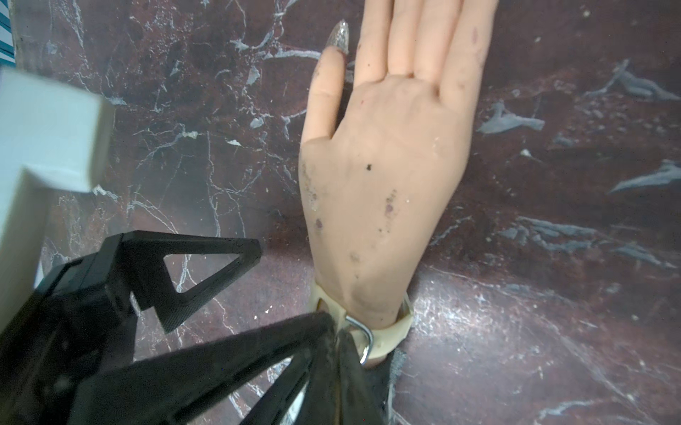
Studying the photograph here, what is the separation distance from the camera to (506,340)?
0.415 ft

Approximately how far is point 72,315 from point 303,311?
0.405 feet

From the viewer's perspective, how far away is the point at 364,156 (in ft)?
0.358

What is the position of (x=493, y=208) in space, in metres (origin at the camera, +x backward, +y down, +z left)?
(-0.123, 0.000, -0.081)

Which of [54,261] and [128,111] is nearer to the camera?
[128,111]

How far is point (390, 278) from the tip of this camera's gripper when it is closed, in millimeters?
35

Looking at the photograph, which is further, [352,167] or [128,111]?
[128,111]

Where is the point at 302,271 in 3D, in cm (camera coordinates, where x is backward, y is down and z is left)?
(-17.8, 4.3, 2.4)

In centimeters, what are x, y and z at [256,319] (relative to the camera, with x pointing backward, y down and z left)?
(-20.4, 8.8, 6.7)

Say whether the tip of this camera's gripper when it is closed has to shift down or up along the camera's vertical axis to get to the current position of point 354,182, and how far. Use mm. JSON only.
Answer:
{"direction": "up", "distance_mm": 62}

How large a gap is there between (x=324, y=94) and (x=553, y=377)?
0.176m

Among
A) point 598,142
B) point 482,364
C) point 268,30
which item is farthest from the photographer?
point 268,30

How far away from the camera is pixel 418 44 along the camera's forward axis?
10.9 centimetres

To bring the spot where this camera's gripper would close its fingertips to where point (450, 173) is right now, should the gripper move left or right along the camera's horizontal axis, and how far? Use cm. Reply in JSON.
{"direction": "right", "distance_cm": 4.7}

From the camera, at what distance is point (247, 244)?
0.177m

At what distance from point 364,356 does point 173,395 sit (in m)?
0.078

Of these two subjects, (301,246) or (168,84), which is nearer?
(301,246)

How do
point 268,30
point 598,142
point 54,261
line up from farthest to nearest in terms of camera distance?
point 54,261 > point 268,30 > point 598,142

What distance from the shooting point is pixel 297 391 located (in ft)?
0.323

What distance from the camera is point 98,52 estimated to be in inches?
10.47

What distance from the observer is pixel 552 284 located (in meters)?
0.115

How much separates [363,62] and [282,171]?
88mm

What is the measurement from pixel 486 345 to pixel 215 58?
0.264m

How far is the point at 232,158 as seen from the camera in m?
0.196

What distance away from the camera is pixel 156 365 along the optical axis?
6.6cm

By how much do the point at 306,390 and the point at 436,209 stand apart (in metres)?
0.080

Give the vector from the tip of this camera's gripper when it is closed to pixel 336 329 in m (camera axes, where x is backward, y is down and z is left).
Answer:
(-0.017, 0.002, 0.000)
